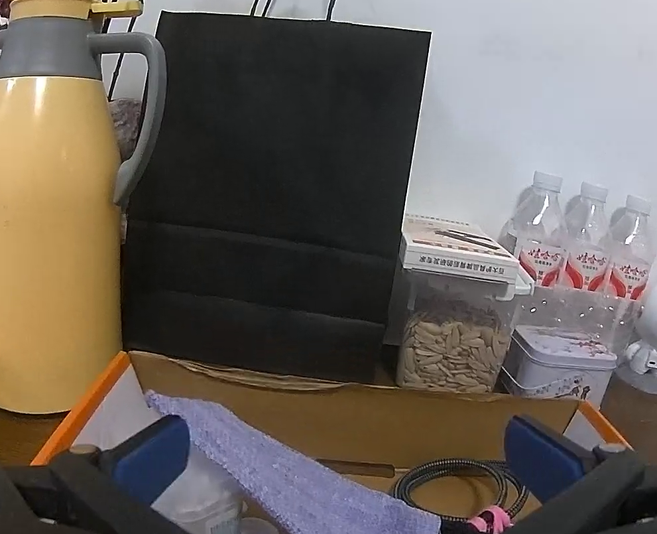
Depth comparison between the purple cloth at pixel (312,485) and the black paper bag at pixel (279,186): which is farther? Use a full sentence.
Ranking the purple cloth at pixel (312,485) and the black paper bag at pixel (279,186) by depth, the farther comes out as the black paper bag.

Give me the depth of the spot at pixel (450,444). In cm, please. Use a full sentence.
The photo places the spot at pixel (450,444) at a depth of 32.6 centimeters.

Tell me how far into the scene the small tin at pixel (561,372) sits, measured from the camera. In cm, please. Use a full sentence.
The depth at the small tin at pixel (561,372) is 43.3 centimeters.

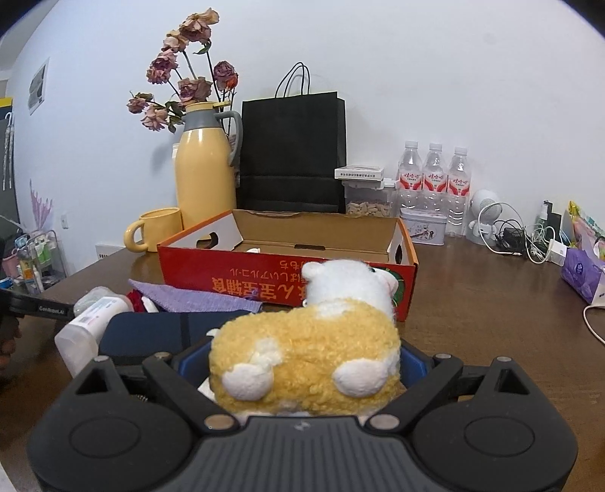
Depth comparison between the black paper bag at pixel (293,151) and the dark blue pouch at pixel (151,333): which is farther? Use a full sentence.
Ranking the black paper bag at pixel (293,151) and the dark blue pouch at pixel (151,333) by depth, the farther comes out as the black paper bag.

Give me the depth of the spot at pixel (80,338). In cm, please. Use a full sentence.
The photo places the spot at pixel (80,338) at a depth of 17.3 centimeters.

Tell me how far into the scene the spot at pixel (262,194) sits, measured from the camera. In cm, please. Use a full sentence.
The depth at the spot at pixel (262,194) is 67.3 centimeters.

